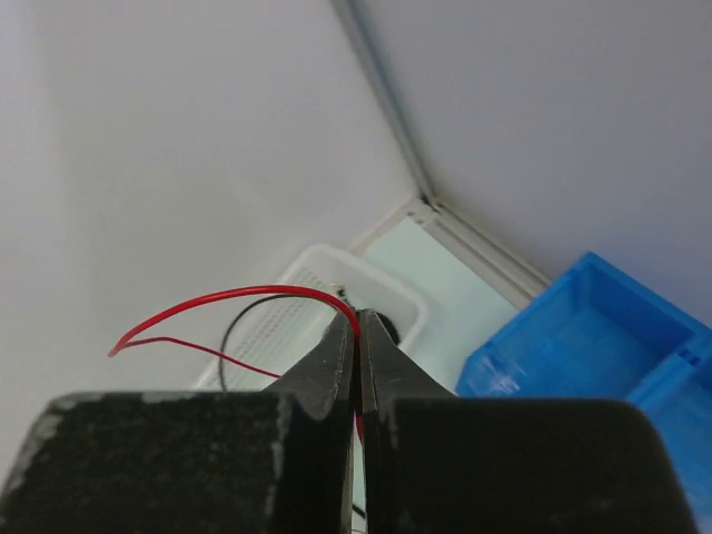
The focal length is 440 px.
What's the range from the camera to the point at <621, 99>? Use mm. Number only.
331

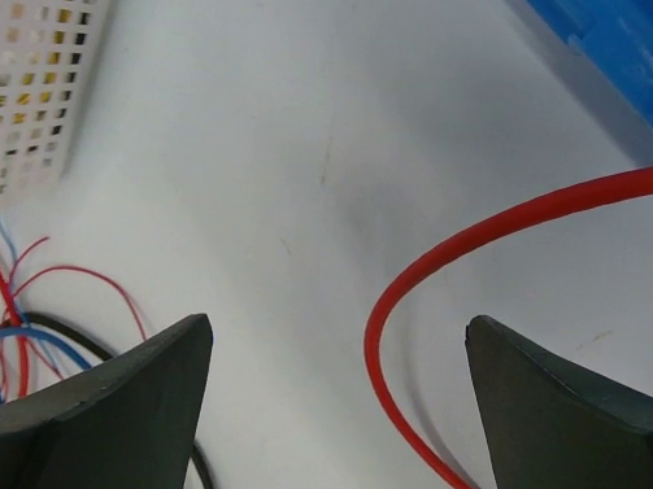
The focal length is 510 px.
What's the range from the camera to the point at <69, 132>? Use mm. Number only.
296

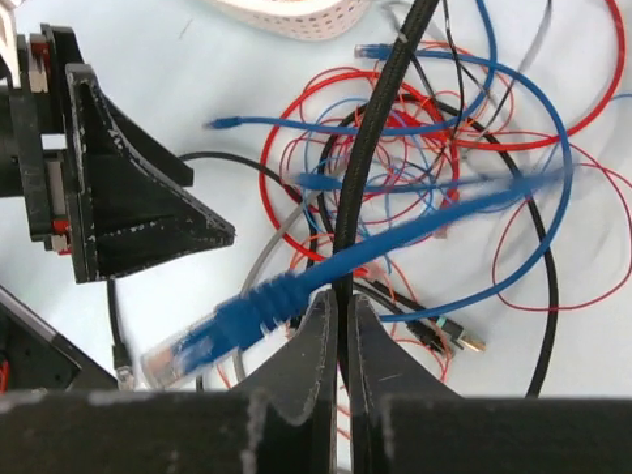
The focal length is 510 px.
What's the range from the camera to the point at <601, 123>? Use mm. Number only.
416

